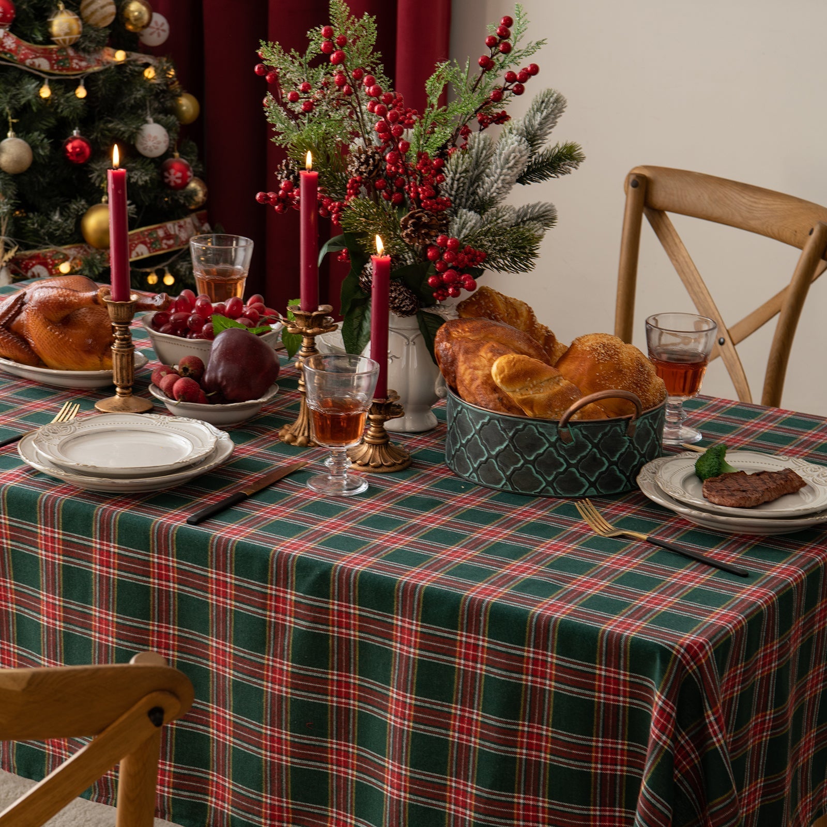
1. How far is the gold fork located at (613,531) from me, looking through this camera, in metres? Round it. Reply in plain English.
The gold fork located at (613,531) is at a depth of 2.1 metres.
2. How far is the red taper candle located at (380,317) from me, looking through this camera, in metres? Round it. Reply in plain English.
The red taper candle located at (380,317) is at a depth of 2.2 metres.
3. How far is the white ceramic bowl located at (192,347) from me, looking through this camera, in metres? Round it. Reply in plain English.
The white ceramic bowl located at (192,347) is at a depth of 2.5 metres.
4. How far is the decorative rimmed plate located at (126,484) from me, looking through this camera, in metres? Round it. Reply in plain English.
The decorative rimmed plate located at (126,484) is at a depth of 2.1 metres.
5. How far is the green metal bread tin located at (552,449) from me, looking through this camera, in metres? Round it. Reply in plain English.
The green metal bread tin located at (552,449) is at a depth of 2.1 metres.
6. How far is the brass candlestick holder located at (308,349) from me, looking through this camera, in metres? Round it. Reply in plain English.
The brass candlestick holder located at (308,349) is at a depth of 2.3 metres.
